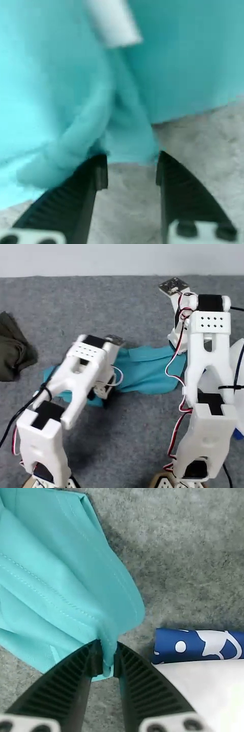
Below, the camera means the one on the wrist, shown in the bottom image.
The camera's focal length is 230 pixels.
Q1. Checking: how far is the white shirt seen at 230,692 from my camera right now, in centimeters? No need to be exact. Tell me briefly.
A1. It's about 18 cm away.

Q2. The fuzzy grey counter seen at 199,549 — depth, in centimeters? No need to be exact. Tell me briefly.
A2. 20 cm.

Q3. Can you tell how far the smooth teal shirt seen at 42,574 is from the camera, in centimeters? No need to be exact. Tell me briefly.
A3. It's about 15 cm away.

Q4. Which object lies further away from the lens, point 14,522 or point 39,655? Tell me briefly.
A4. That's point 39,655.

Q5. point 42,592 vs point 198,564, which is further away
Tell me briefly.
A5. My answer is point 198,564.

